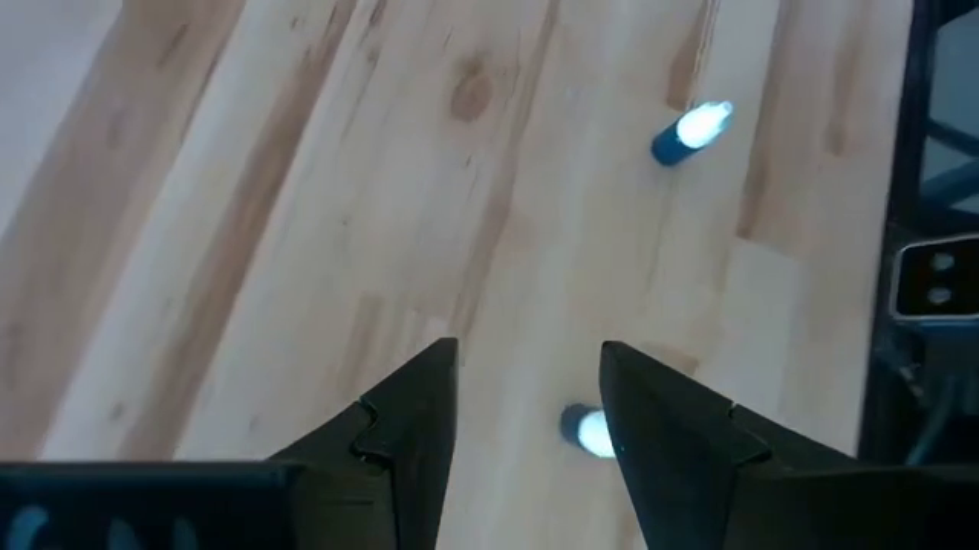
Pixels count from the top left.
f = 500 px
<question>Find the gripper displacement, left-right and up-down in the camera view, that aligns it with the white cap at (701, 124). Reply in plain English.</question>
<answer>Adjust 85 mm right and 45 mm up.</answer>
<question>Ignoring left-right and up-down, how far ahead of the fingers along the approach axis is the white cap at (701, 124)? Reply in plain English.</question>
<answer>I'd say 142 mm.</answer>
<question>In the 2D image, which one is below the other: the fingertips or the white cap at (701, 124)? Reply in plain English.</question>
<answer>In the 2D image, the fingertips are below the white cap at (701, 124).</answer>
